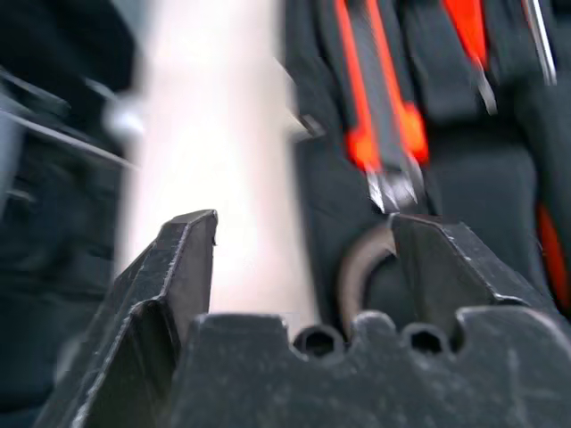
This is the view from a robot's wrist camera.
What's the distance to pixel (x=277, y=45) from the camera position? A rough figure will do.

Around 21 centimetres.

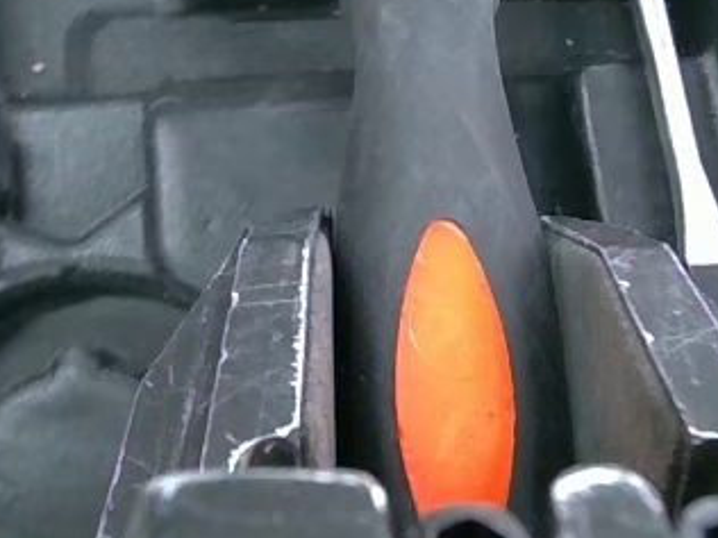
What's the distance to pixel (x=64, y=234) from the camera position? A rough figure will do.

Around 12 centimetres.

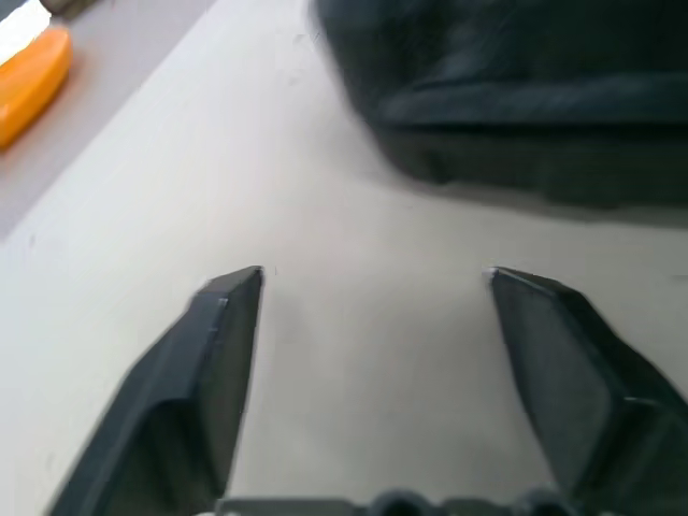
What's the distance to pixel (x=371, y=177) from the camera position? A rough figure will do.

Around 13 centimetres.

